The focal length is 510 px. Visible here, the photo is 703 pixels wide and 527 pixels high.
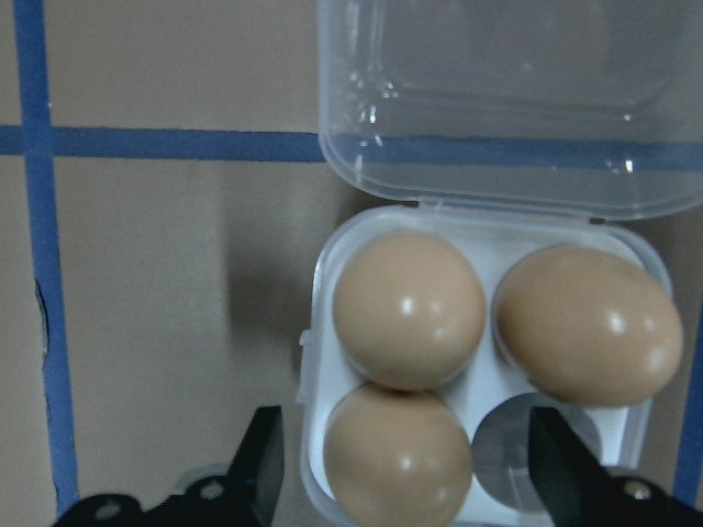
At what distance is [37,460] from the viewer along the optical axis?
0.639 ft

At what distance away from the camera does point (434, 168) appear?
16.9 cm

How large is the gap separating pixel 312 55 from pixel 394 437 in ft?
0.40

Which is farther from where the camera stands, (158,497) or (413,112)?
(158,497)

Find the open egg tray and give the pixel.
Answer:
[473,363]

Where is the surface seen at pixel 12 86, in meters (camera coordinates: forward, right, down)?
(0.170, -0.115, -0.060)

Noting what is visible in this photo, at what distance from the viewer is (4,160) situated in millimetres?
174

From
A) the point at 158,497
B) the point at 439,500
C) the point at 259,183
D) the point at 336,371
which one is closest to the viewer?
the point at 439,500

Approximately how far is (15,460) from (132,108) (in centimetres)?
14.2

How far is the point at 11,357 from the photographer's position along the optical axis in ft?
0.61

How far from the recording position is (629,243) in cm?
14.3

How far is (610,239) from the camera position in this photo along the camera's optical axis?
0.467ft

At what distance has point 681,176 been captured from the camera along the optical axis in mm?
173

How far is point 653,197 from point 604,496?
0.370 ft

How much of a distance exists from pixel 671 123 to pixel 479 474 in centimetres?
13.4

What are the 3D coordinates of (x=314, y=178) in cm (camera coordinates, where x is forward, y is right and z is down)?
(17.4, -1.4, -2.9)

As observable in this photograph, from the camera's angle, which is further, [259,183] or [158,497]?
[158,497]

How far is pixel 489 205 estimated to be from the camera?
14.7cm
